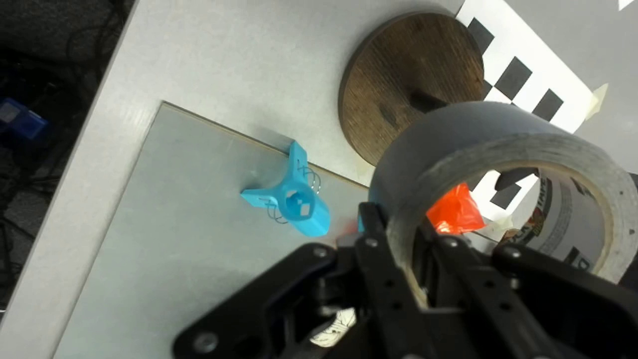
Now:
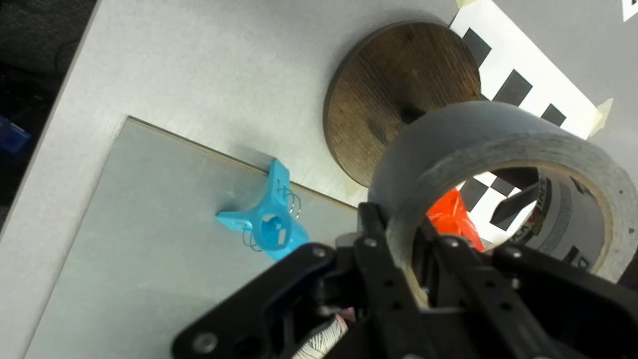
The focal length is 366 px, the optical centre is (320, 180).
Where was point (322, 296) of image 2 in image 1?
on the gripper
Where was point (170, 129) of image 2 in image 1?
[200, 114]
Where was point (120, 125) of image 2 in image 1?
[156, 109]
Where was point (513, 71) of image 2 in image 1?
[514, 58]
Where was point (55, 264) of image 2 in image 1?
[96, 237]
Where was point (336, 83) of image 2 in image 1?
[351, 69]
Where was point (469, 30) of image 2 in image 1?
[474, 19]
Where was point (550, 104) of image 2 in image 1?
[548, 90]
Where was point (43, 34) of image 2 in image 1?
[55, 22]
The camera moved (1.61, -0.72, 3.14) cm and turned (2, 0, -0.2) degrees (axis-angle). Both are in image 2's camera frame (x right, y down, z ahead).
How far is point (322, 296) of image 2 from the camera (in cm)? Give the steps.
Same point in image 1: it moves with the camera, so can't triangulate
Depth ≈ 12.0 cm
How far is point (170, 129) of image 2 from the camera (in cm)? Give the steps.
Same point in image 1: (200, 114)
Lens distortion: small
Without the rotation = (200, 114) rotated by (-2, 0, 0.2) degrees = (201, 127)
Disparity in x = 201 − 170 = 31 px
Pixels from centre = 201 − 320 = -119 px
Depth = (focal length × move right − pixels from centre × move ahead) / disparity = (366 × 1.61 − (-119) × 3.14) / 31 = (589.26 − (-373.66)) / 31 = 962.92 / 31 = 31.1 cm
